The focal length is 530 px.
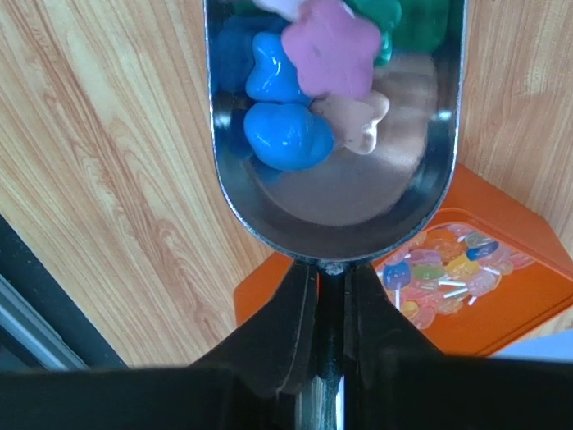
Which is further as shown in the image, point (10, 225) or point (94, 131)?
point (10, 225)

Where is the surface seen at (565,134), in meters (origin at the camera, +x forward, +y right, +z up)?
(0.313, 0.173, 0.050)

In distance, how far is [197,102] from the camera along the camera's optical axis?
255mm

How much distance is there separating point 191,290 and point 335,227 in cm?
26.9

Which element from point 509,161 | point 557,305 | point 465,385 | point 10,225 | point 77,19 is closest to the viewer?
point 465,385

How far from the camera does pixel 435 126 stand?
0.118 metres

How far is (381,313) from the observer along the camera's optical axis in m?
0.096

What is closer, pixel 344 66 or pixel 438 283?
pixel 344 66

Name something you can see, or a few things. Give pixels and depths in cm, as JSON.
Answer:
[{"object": "metal scoop", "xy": [340, 212], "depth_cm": 11.9}]

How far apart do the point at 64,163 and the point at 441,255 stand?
9.78 inches

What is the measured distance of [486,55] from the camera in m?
0.259

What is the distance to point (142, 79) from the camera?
240 millimetres

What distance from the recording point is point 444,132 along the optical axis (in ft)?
0.385

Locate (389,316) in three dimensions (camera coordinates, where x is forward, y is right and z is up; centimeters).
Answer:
(9.5, 1.9, -1.8)

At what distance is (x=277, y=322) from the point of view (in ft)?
0.309

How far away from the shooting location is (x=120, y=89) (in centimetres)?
24.3

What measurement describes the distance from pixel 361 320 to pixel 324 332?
0.015 m

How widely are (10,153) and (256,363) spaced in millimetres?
229
